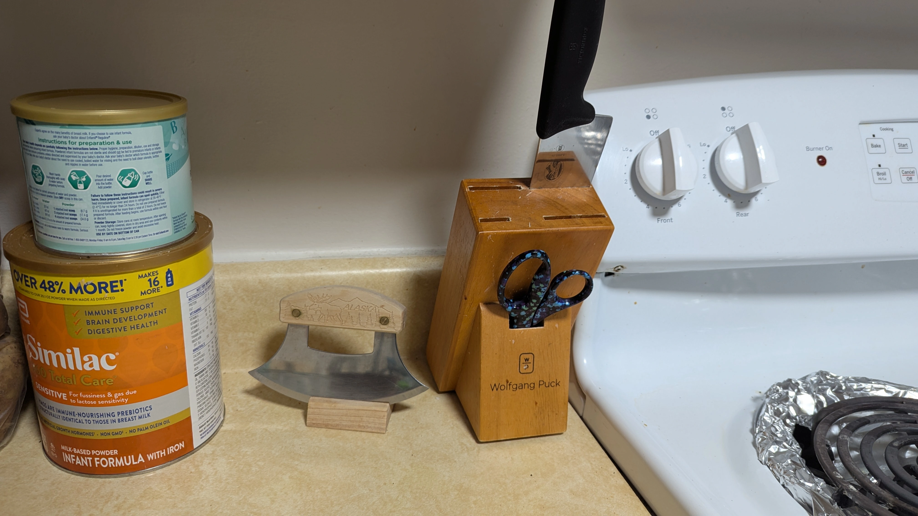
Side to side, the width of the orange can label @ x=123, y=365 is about 146 millimeters.
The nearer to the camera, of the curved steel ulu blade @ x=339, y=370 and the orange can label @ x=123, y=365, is the orange can label.
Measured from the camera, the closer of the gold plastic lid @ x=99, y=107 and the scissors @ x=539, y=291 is the gold plastic lid.
